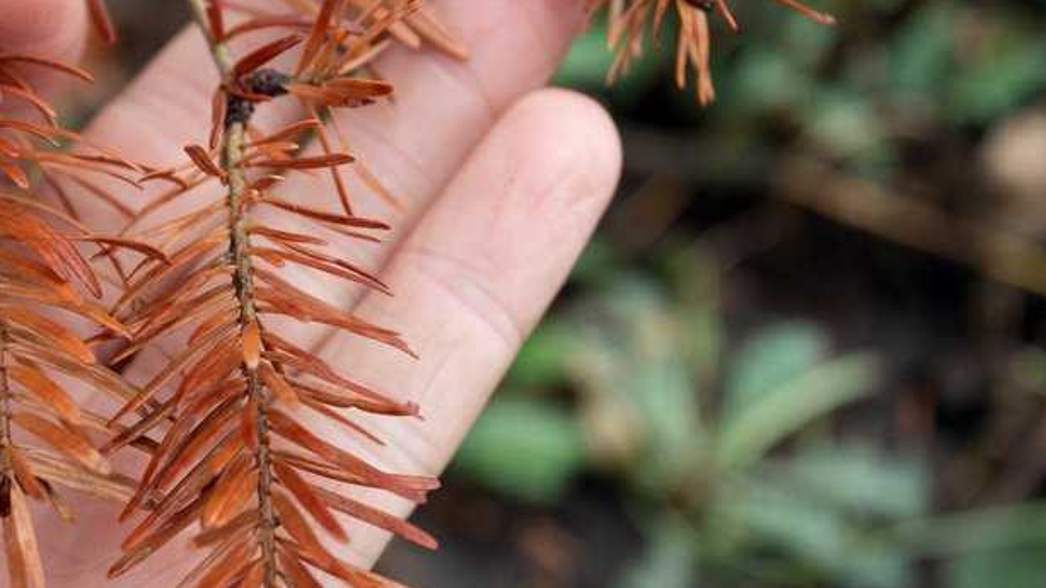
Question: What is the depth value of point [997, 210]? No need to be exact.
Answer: Approx. 47 cm

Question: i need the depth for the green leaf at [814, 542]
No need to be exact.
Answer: Approx. 44 cm

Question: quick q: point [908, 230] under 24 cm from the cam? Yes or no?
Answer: No

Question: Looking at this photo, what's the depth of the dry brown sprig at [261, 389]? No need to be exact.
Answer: Approx. 22 cm

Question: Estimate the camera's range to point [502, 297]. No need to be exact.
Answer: Approx. 28 cm

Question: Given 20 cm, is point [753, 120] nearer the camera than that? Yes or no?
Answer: No

